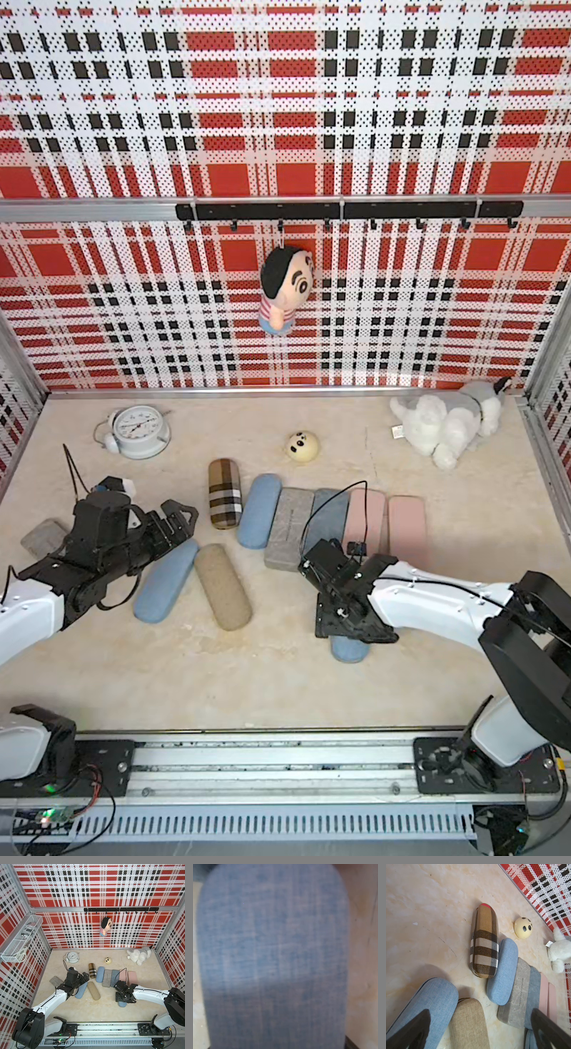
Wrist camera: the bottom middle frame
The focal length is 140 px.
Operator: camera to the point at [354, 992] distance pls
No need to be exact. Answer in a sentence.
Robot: In camera coordinates, the point at [354, 992] has a depth of 0.09m.
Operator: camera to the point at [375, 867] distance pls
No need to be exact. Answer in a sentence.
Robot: In camera coordinates, the point at [375, 867] has a depth of 0.08m.
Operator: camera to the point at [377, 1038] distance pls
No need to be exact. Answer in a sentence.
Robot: In camera coordinates, the point at [377, 1038] has a depth of 0.10m.
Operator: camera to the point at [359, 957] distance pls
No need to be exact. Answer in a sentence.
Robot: In camera coordinates, the point at [359, 957] has a depth of 0.09m.
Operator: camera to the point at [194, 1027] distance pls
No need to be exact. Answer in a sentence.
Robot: In camera coordinates, the point at [194, 1027] has a depth of 0.10m.
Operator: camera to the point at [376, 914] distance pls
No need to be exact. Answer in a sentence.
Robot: In camera coordinates, the point at [376, 914] has a depth of 0.08m.
